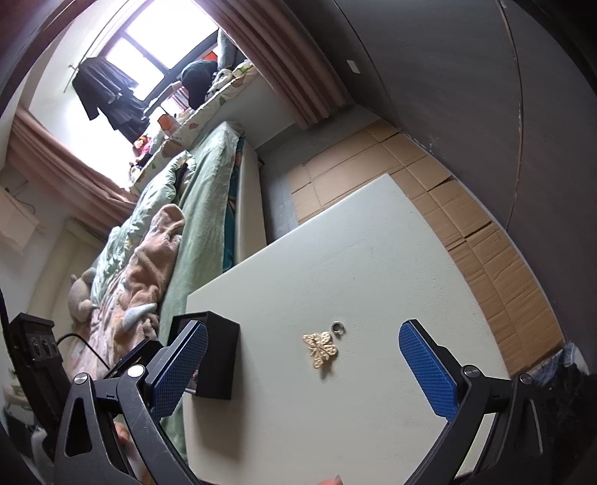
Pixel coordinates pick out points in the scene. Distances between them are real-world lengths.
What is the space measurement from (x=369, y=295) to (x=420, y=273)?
0.058 metres

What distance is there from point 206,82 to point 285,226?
4.797ft

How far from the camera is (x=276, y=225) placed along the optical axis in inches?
44.40

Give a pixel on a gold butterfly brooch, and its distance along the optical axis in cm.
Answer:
(321, 349), 22.6 cm

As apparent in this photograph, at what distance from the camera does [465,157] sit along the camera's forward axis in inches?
21.20

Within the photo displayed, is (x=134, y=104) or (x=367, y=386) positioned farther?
(x=134, y=104)

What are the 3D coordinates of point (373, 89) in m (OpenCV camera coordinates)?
(0.361, -0.846, 0.892)

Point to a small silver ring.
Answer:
(338,328)

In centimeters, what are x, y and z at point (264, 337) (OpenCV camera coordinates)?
(-4.8, 10.3, 27.8)

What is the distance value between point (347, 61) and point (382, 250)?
122.2cm

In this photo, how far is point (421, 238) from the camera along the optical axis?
8.65 inches

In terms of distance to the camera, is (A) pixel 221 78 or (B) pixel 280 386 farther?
(A) pixel 221 78

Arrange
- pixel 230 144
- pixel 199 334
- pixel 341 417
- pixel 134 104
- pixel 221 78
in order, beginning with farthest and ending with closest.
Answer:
pixel 134 104 → pixel 221 78 → pixel 230 144 → pixel 341 417 → pixel 199 334

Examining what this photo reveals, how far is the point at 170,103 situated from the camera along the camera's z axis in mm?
1687

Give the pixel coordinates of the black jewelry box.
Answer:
[218, 360]

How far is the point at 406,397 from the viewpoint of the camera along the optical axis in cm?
15.7

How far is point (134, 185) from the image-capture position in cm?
154.6

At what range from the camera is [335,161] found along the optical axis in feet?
3.704

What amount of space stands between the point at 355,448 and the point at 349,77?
1.575m

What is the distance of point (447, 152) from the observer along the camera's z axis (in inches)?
25.26
